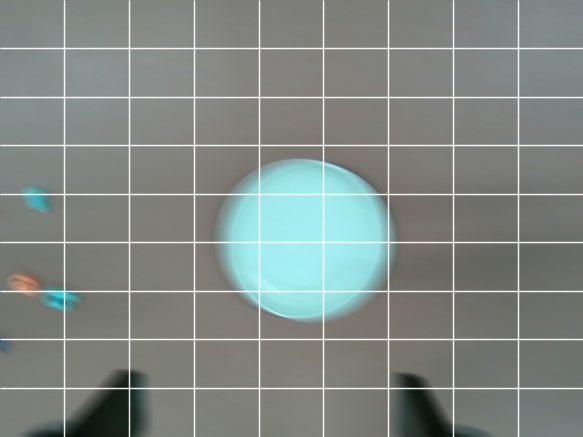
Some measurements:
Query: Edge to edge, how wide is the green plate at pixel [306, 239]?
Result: 202 millimeters.
